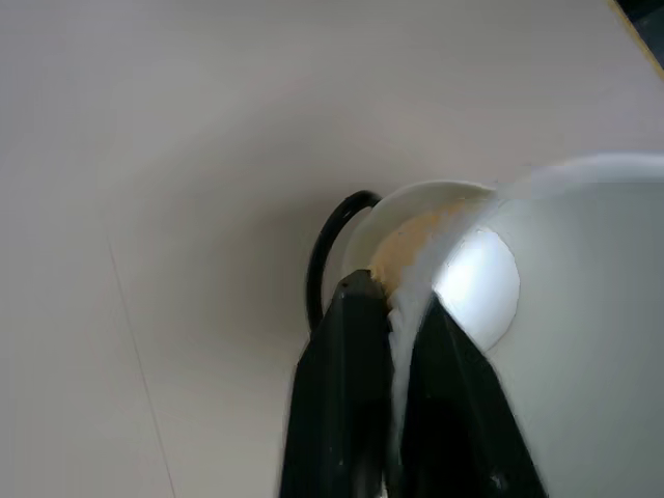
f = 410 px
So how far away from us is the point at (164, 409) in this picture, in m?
Roughly 0.339 m.

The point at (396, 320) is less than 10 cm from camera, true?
Yes.

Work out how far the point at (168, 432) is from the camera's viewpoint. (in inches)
Roughly 13.2 in.

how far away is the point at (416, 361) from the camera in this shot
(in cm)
Roughly 6.3 cm.

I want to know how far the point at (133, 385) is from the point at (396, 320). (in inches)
Roughly 13.9 in.

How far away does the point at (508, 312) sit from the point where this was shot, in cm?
Roughly 14.6 cm.

